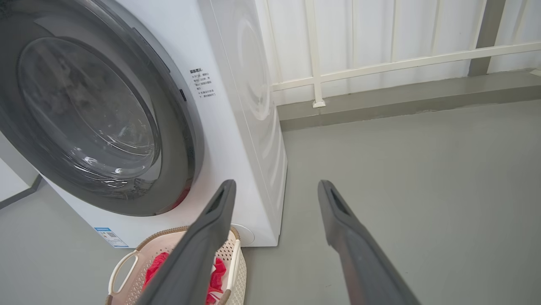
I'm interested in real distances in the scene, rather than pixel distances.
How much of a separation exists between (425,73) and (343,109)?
469 millimetres

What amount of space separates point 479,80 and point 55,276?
191.2cm

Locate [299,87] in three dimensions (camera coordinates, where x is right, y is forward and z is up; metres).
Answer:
(0.158, 1.105, 0.337)

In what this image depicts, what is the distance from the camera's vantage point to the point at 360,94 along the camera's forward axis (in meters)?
1.143

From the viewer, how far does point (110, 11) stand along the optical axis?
259mm

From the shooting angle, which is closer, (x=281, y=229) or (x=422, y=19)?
(x=281, y=229)

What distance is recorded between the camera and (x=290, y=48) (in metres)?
1.030

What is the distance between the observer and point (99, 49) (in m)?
0.298

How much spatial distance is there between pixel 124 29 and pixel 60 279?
0.837 meters

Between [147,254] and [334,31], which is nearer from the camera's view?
[147,254]

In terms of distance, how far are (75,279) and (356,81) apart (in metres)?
1.415

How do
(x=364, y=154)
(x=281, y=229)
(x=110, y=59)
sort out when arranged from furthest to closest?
(x=364, y=154) > (x=281, y=229) > (x=110, y=59)

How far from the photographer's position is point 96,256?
0.682 m

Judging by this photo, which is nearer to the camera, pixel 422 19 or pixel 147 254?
pixel 147 254

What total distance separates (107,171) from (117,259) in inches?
14.53

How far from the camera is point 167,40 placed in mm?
292

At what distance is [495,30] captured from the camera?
2.759ft

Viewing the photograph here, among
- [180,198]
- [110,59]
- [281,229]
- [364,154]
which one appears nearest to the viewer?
[110,59]

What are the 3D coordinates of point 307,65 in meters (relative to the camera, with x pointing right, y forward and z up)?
(0.193, 1.061, 0.438)

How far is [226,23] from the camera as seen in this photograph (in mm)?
349

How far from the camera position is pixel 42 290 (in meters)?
0.601

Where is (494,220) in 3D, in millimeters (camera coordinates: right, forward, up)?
(531, 465, -164)

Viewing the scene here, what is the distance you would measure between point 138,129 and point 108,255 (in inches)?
21.03
